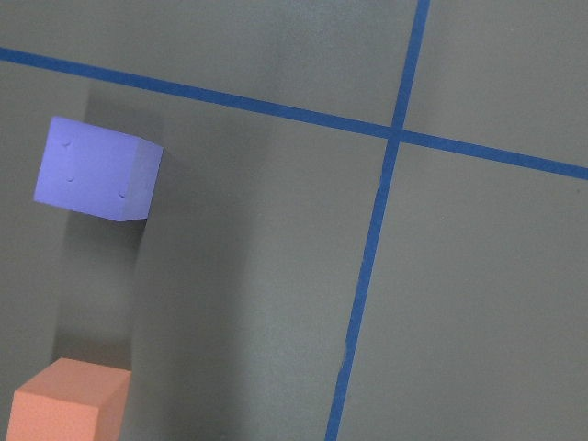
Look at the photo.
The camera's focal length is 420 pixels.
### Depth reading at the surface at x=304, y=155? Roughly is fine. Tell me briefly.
I'd estimate 35 cm.

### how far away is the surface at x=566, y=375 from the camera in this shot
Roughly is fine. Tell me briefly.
The depth is 37 cm.

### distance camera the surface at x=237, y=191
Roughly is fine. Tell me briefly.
It's 35 cm away.

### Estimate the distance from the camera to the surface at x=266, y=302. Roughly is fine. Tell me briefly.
36 cm from the camera.

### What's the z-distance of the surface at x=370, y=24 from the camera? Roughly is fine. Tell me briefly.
Looks like 35 cm.

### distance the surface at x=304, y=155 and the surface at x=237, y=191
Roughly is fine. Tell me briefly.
roughly 6 cm

